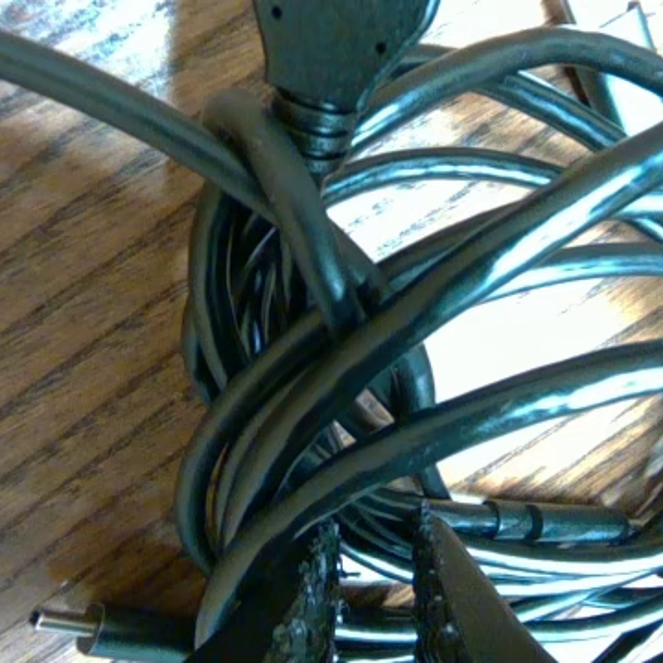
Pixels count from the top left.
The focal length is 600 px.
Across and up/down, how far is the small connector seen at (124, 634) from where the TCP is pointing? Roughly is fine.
4 centimeters left, 1 centimeter down
